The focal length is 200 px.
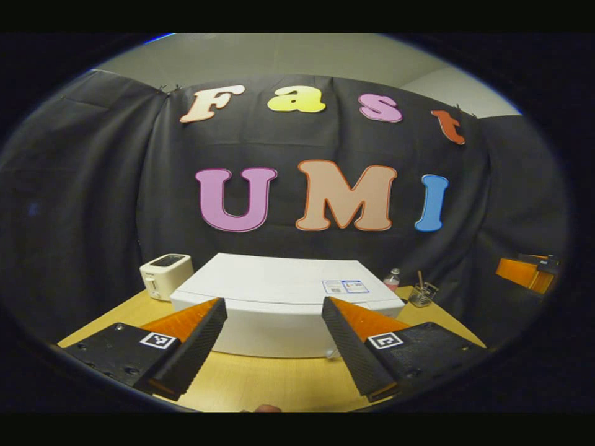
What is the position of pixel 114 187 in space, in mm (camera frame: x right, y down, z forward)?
(-696, -164, 505)

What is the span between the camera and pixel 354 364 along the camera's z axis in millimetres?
74

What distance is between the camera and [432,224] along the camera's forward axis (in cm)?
65.9

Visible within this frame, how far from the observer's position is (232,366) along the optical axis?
287 millimetres

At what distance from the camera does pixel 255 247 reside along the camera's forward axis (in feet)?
2.27

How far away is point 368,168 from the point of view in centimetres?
66.4

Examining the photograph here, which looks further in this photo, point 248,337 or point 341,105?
point 341,105

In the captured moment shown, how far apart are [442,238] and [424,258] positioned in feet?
0.39

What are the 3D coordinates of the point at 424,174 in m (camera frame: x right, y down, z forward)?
(0.500, -0.208, 0.632)

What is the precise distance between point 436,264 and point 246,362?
80.6 cm

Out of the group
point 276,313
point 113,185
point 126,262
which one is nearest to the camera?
point 276,313

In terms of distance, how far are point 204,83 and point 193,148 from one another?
1.204ft

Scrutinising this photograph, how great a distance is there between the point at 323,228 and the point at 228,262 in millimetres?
359

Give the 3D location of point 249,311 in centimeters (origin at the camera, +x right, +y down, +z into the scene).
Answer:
(-6.9, 15.3, 26.4)

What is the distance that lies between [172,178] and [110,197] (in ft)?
0.93

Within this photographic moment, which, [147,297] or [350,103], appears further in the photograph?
[350,103]

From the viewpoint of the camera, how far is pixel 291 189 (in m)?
0.66

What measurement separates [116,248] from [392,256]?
1.12 metres

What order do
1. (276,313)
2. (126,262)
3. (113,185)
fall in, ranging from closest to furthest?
(276,313) → (113,185) → (126,262)

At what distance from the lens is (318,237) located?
2.281 ft

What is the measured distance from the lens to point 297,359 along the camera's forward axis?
339mm

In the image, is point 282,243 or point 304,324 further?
point 282,243

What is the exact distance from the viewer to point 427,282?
70.7cm
